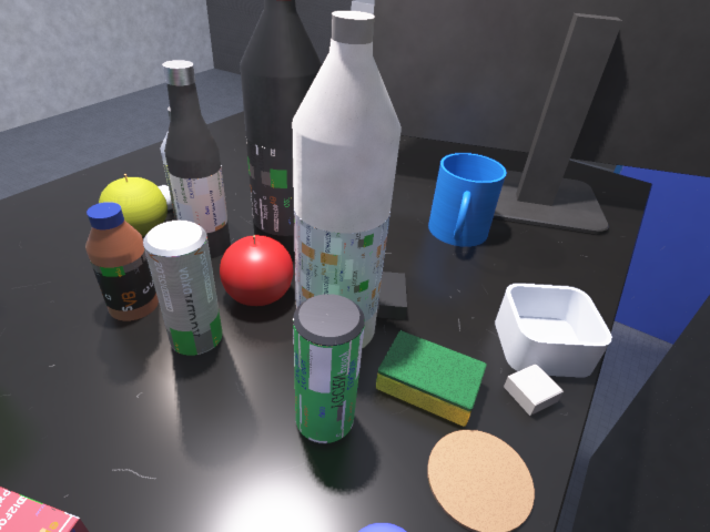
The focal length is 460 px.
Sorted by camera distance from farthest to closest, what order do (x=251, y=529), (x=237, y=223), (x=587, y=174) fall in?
(x=587, y=174) > (x=237, y=223) > (x=251, y=529)

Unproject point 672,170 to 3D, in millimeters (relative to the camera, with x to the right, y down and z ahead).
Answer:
(486, -147, 700)

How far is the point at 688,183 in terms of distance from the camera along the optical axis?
4.585 ft

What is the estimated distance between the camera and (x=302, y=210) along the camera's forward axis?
0.390 meters

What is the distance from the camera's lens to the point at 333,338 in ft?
1.050

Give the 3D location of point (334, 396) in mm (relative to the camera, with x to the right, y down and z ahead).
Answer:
(-16, 101, 357)

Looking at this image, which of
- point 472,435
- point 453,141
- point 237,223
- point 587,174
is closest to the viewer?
point 472,435

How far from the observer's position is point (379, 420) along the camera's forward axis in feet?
1.387

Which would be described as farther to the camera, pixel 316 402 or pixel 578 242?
pixel 578 242

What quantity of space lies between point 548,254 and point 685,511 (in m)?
0.383

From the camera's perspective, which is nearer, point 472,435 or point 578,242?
point 472,435

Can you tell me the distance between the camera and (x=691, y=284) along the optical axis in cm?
153.4

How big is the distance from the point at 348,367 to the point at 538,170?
52.1cm

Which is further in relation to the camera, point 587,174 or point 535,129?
point 587,174

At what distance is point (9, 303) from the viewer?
50.9cm

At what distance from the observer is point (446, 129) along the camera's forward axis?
727mm

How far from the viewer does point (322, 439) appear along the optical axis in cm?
39.3

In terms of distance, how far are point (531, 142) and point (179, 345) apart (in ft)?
1.925

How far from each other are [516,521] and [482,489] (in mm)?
33

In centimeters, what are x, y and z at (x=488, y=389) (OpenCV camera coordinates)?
(13.4, 12.4, 45.9)

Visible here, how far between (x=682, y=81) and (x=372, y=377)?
0.589 m

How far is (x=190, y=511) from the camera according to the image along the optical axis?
13.78 inches

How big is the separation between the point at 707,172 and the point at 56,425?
891 millimetres
